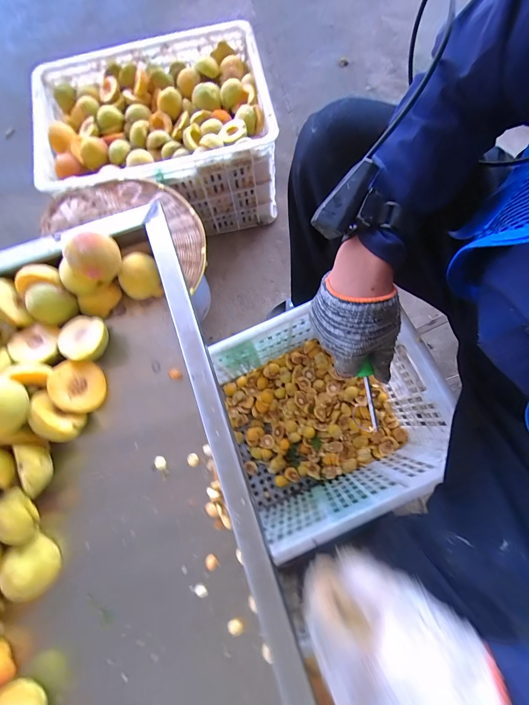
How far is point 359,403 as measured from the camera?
0.702m

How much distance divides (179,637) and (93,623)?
106 millimetres

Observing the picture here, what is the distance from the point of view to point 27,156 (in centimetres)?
105.8

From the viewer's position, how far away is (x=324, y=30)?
1137 mm

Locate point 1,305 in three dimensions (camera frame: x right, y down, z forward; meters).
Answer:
(-0.329, -0.058, 0.376)

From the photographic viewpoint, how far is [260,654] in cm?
32.5

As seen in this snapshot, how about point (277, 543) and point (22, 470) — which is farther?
point (277, 543)

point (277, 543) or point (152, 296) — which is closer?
point (152, 296)

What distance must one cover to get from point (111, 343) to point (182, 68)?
30.63 inches

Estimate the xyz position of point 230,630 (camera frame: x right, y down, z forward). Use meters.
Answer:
(-0.038, 0.308, 0.332)

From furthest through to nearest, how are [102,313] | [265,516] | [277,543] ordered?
[265,516] > [277,543] > [102,313]

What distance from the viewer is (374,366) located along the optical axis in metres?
0.348

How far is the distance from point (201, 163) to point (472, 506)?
0.762m

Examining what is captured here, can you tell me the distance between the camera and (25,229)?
102.2 cm

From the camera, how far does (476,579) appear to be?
295 millimetres

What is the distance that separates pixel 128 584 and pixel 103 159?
0.834 metres

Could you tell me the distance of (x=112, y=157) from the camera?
0.707 metres

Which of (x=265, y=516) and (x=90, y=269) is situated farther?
(x=265, y=516)

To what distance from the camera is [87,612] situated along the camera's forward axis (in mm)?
350

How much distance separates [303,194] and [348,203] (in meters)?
0.153

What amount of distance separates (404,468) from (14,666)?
0.604 meters

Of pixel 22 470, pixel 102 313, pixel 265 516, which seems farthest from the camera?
pixel 265 516

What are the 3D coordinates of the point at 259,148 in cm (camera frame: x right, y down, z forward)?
(-1.1, -44.6, 65.6)
